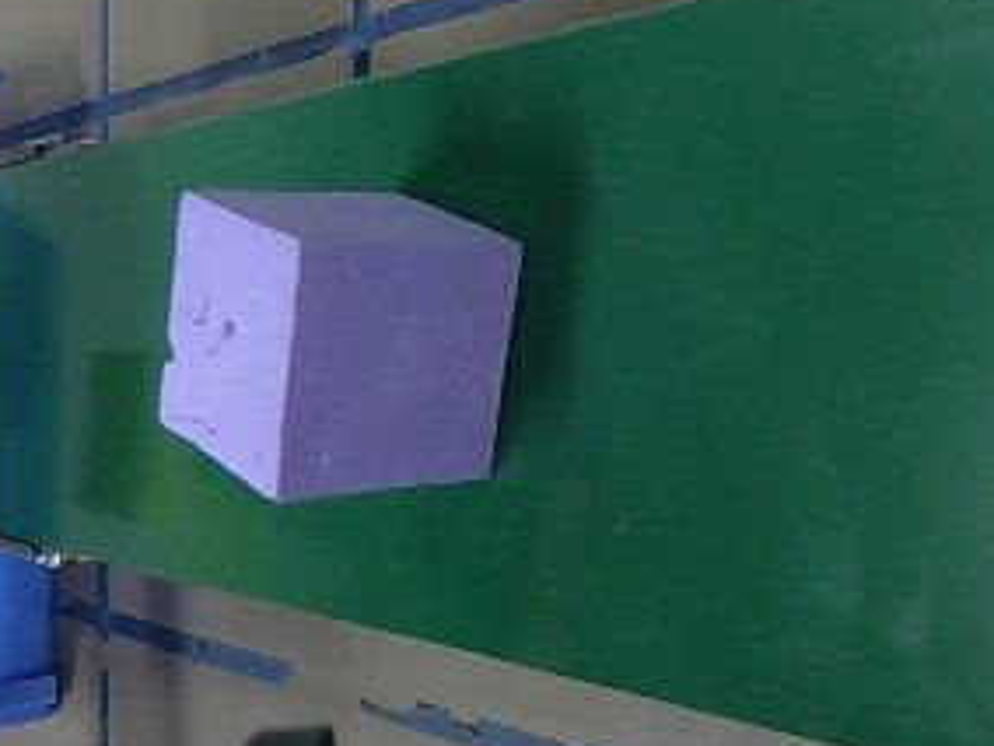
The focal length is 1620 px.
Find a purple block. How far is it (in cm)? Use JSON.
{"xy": [341, 348], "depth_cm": 36.8}
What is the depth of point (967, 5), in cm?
28.8
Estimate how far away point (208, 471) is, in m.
0.511
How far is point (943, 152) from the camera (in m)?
0.291
